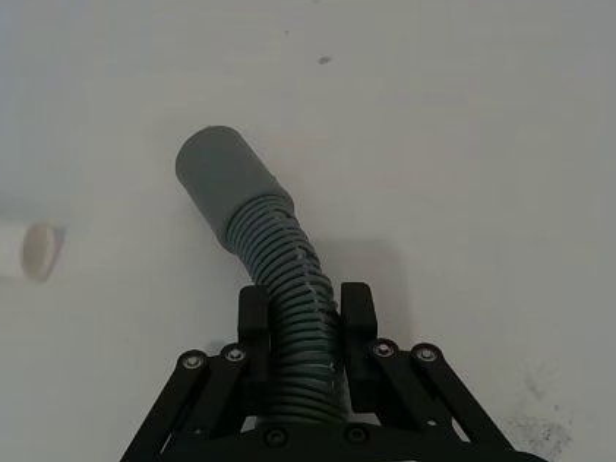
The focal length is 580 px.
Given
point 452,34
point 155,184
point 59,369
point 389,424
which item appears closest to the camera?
point 389,424

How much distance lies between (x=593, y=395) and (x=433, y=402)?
0.056 metres

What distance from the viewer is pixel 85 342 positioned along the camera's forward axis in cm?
18.1

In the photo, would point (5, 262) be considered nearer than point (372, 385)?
No

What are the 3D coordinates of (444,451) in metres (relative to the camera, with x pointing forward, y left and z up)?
(0.112, -0.026, -0.043)

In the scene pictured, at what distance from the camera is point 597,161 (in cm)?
20.7

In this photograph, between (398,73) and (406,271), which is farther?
(398,73)

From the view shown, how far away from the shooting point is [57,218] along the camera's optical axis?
0.681 ft

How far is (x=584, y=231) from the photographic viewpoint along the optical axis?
191mm

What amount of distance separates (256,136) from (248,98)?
0.84 inches

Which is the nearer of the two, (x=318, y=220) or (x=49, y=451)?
(x=49, y=451)

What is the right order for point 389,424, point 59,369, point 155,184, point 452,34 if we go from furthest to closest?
1. point 452,34
2. point 155,184
3. point 59,369
4. point 389,424

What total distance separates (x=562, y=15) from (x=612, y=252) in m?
0.119

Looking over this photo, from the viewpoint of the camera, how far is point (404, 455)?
111 mm

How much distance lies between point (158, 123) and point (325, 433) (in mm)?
157

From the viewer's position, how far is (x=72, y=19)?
10.74 inches

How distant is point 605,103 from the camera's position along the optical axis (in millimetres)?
222

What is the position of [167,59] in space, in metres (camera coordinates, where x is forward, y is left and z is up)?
(0.252, 0.062, 0.076)

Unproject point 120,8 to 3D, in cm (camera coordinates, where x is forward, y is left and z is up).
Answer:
(27.5, 9.1, 10.8)

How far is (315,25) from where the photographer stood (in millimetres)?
258

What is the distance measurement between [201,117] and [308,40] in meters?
0.061

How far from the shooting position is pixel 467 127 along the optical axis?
0.219 metres

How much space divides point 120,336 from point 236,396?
0.185 feet
